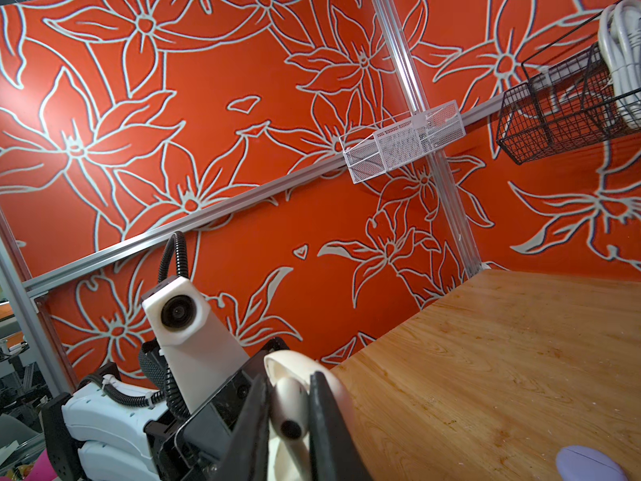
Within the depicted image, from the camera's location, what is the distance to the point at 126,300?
532 millimetres

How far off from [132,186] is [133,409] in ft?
1.43

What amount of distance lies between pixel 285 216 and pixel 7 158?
57.3cm

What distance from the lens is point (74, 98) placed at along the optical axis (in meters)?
0.50

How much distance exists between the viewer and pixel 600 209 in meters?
0.59

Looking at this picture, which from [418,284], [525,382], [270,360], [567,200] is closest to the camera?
[270,360]

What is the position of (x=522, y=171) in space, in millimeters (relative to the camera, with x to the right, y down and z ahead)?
(464, -152, 684)

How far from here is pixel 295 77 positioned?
2.252 feet

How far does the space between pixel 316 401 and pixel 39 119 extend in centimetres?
74.3

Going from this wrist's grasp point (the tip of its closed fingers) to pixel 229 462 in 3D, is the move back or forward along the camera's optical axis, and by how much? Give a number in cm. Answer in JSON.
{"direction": "back", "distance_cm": 3.8}

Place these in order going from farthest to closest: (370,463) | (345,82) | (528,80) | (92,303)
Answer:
(345,82) → (528,80) → (92,303) → (370,463)

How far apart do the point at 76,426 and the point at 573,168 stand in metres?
0.91

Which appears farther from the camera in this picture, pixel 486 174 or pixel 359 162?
pixel 486 174

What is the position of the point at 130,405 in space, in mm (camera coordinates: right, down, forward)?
(-210, 170, 279)

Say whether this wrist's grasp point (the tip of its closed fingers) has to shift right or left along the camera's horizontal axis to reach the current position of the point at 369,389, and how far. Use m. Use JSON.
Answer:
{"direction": "right", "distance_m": 0.101}

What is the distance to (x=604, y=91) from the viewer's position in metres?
0.50

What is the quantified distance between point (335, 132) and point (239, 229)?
35.7 centimetres

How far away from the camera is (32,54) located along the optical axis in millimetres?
470

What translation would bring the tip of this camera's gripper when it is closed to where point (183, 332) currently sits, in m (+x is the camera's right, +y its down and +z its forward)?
(-0.075, 0.007, 0.068)

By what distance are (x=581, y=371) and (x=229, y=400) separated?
1.656ft

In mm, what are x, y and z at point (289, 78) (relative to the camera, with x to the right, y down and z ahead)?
(-85, -392, 679)

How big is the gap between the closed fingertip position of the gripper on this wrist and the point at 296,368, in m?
0.02

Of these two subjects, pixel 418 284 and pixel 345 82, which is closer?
pixel 345 82

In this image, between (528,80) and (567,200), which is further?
(567,200)

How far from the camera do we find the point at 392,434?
434mm

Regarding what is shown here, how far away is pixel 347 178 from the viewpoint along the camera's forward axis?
74.3cm

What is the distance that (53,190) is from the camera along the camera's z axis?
483mm
